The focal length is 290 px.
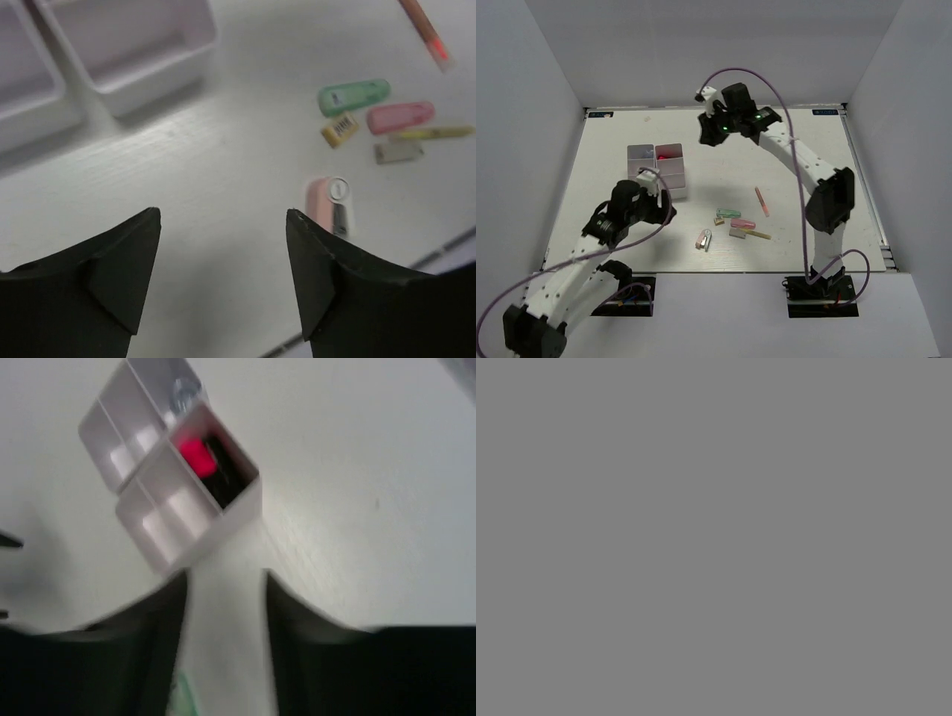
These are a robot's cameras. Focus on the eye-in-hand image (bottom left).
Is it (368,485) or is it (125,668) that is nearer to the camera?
(125,668)

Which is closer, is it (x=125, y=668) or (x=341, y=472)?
(x=125, y=668)

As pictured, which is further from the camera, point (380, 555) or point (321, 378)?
point (321, 378)

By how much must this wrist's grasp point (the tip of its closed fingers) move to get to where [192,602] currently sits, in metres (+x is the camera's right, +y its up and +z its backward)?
(-0.053, -0.061, -0.224)

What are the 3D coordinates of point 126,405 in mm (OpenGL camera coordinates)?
(-135, 163, -347)

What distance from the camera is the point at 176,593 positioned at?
0.406 ft

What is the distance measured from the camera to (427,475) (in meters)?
0.354

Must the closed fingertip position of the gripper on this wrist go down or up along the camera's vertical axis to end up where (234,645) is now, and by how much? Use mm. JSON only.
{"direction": "down", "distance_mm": 113}

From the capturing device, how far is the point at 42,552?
0.406 metres

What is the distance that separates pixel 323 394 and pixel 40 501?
0.422 m

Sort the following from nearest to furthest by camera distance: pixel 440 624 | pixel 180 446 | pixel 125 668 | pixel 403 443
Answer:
1. pixel 125 668
2. pixel 180 446
3. pixel 440 624
4. pixel 403 443

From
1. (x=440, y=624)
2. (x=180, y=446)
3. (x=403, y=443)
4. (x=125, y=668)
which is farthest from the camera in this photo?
(x=403, y=443)

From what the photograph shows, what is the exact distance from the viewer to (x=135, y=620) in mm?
82

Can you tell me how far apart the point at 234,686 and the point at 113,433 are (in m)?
0.356

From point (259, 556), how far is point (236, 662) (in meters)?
0.134

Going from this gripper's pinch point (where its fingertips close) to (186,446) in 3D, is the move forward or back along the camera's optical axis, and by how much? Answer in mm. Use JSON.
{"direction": "forward", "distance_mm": 144}

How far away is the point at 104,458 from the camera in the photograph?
0.376 meters

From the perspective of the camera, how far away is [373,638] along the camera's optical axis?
3.9 cm

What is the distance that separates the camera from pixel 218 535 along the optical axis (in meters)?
0.328

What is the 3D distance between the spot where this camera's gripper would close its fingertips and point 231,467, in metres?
0.197

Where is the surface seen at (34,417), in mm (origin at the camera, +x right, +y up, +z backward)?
(-306, 186, -432)

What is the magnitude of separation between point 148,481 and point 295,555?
0.195 m

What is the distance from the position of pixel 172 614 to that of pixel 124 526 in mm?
244

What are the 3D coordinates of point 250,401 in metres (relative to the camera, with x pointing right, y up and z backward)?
(0.016, 0.189, -0.392)

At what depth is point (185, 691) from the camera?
0.351 m

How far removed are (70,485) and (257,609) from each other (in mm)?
314

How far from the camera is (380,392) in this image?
37.2 cm
